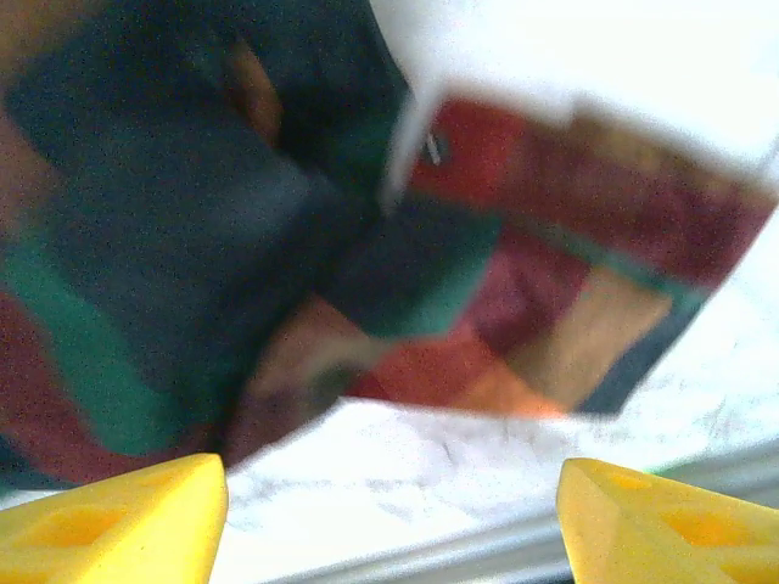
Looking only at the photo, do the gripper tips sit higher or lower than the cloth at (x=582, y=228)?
lower

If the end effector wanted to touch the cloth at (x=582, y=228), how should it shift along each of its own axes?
6.9 cm right / 2.1 cm up / 10.1 cm forward

